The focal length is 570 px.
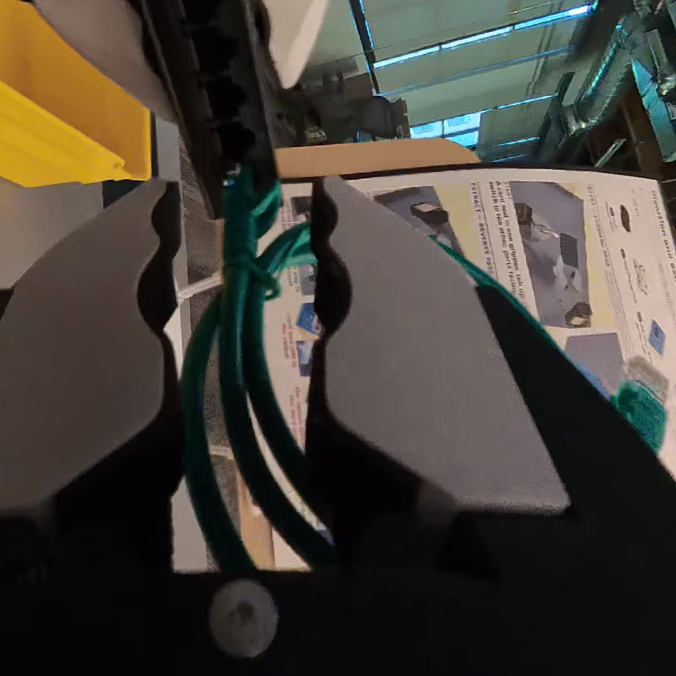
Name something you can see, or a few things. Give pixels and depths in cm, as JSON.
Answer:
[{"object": "switch", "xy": [205, 38], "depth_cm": 12.5}]

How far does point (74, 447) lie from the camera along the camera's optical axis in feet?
0.226

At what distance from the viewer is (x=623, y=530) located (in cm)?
7.2

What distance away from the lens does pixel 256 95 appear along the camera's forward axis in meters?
0.138

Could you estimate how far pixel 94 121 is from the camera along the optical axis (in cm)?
38.7

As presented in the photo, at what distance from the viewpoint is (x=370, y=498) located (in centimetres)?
7.7

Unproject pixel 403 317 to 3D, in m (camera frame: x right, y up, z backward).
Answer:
(0.009, 0.005, -0.092)

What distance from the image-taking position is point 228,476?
540 millimetres

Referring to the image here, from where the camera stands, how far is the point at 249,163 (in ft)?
0.502

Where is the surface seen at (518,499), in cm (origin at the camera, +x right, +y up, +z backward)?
(1.9, -1.6, -7.3)

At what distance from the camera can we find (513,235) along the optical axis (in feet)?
1.632
